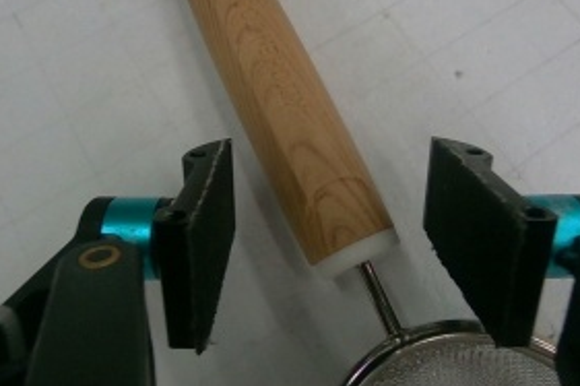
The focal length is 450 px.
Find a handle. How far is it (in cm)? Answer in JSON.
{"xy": [292, 122], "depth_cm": 10.1}
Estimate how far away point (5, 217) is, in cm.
11.5
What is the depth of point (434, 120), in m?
0.124
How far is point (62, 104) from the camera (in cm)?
12.5
